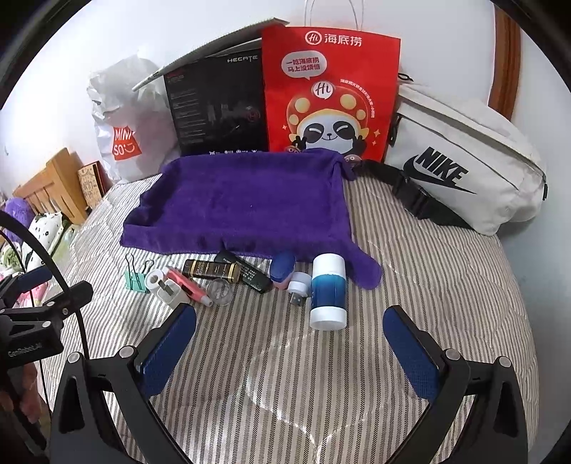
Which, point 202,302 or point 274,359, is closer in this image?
point 274,359

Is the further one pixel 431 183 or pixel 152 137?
pixel 152 137

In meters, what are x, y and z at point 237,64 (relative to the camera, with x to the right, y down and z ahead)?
(-0.092, -0.316, 0.285)

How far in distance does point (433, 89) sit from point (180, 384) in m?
0.544

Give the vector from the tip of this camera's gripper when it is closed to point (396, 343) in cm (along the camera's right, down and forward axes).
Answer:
(4.9, 1.1, -4.2)

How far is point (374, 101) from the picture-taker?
301 mm

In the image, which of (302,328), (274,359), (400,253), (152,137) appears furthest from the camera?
(152,137)

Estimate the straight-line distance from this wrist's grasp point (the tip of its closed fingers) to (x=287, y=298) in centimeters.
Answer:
11.1

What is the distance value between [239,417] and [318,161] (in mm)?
386

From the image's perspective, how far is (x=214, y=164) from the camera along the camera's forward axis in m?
0.395

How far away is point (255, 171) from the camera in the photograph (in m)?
0.391

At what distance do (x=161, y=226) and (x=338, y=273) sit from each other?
28.2 centimetres

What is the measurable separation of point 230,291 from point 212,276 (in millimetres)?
27

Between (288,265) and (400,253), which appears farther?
(400,253)

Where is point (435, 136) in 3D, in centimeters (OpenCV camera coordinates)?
(24.3, -17.8, 27.5)

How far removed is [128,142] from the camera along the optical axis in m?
0.325

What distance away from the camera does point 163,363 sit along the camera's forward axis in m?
0.067

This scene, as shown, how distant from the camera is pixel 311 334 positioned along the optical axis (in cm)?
20.8

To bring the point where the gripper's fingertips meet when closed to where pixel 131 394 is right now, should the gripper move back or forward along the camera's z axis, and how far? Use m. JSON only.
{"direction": "back", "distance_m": 0.088}

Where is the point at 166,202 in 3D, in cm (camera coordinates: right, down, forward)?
(-22.6, -7.5, 35.2)

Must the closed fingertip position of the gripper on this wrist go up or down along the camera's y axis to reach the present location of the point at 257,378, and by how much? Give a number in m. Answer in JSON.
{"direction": "down", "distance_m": 0.093}

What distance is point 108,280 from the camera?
0.826 ft

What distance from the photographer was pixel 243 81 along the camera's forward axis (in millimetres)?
311

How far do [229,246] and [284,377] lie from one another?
16.2 cm

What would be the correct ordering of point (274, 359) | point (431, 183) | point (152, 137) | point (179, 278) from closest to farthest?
point (274, 359)
point (179, 278)
point (431, 183)
point (152, 137)

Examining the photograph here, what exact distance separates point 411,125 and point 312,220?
251 mm

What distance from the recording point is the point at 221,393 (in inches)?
6.58
